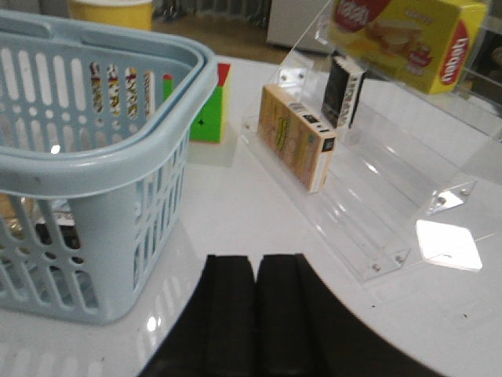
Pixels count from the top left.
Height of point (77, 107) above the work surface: 0.108 m.
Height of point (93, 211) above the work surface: 0.145 m.
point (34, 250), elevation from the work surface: 0.099 m.
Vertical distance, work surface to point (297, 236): 0.000 m.
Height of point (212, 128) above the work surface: 0.027 m.
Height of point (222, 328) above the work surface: 0.235 m.
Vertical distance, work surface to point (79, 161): 0.189 m.
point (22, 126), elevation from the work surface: 0.070 m.
